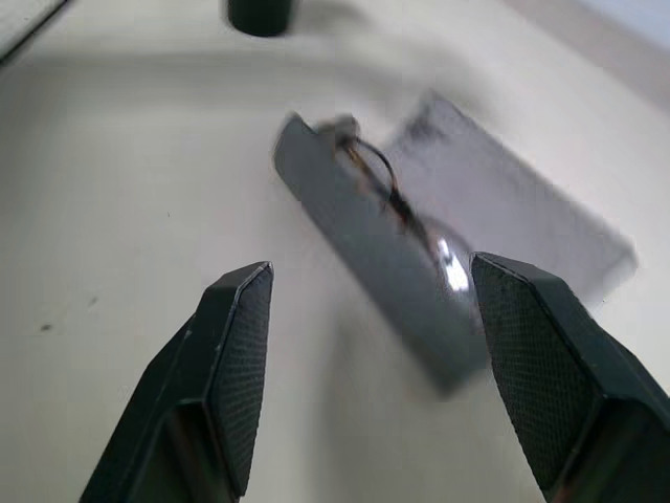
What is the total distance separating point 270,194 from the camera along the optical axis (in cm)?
23.1

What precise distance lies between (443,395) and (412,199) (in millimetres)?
108

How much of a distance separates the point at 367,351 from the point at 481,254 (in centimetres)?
8.7

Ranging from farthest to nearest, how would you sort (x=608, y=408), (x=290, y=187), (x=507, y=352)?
1. (x=290, y=187)
2. (x=507, y=352)
3. (x=608, y=408)

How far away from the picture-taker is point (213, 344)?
6.6 cm

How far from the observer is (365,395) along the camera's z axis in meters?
0.16

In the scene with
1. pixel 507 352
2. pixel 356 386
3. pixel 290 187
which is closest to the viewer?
pixel 507 352

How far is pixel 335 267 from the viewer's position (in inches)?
8.09

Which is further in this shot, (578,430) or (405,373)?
(405,373)

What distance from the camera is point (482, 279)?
9.9 cm

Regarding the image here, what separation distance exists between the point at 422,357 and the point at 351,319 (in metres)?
0.04

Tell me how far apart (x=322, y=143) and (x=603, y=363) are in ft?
0.56

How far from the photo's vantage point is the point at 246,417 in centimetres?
7.4

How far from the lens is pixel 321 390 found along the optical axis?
160 millimetres

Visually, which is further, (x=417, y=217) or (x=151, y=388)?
(x=417, y=217)

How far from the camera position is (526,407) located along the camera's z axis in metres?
0.07

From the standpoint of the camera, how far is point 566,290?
7.4cm

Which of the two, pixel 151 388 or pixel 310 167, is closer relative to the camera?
pixel 151 388

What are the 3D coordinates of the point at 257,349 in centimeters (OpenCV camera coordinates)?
(-1.4, 2.0, 8.2)

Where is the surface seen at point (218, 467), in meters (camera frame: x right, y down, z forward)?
(-0.017, 0.034, 0.064)

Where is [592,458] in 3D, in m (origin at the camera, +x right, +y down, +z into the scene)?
(0.039, 0.031, 0.060)

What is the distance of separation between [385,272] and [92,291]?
0.12 meters
